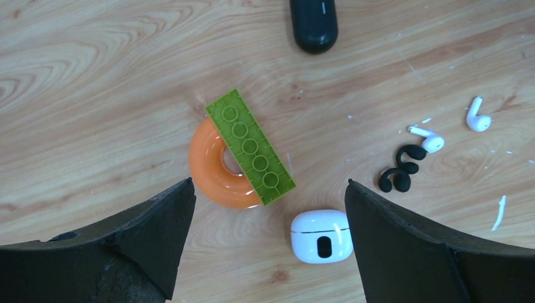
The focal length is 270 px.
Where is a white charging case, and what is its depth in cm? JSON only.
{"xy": [322, 244], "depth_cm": 22.8}
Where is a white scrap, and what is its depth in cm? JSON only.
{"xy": [504, 198], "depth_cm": 24.5}
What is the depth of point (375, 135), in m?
0.25
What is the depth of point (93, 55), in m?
0.26
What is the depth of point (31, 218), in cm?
26.4
